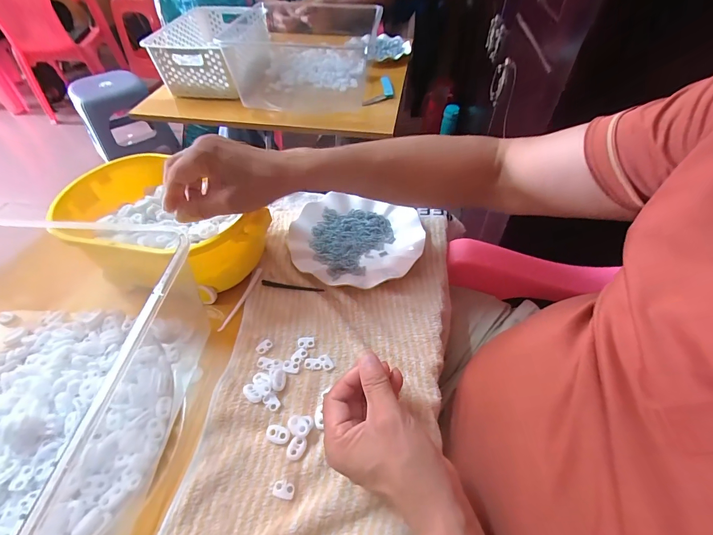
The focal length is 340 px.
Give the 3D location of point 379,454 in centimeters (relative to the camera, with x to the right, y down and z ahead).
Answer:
(1.6, 13.4, 24.4)

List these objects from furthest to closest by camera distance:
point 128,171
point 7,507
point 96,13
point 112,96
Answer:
point 96,13
point 112,96
point 128,171
point 7,507

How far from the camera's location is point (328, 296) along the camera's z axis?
421 mm

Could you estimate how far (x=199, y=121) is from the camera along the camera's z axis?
762 mm

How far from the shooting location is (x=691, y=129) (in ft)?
0.772

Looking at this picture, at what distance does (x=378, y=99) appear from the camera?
80.5 centimetres

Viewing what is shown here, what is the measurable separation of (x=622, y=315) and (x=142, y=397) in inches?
16.78

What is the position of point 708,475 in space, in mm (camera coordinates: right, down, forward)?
(183, 109, 177)

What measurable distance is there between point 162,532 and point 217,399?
10.7cm

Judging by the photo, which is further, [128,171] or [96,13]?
[96,13]

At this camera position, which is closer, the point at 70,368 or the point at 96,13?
the point at 70,368

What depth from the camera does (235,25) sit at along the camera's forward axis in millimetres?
925

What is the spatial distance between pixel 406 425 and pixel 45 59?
8.351 feet

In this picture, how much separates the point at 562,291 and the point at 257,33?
963 mm

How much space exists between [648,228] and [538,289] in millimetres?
236

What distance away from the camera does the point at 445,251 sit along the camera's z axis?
1.595 ft

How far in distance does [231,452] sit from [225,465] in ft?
0.036

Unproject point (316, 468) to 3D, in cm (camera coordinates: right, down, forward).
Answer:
(-3.6, 18.1, 30.7)

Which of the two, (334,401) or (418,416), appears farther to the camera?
(418,416)

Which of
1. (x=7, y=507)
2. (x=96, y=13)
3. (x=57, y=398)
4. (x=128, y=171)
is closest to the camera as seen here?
(x=7, y=507)

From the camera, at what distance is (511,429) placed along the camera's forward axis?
26.3cm

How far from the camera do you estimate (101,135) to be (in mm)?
1389

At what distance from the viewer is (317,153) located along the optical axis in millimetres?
370
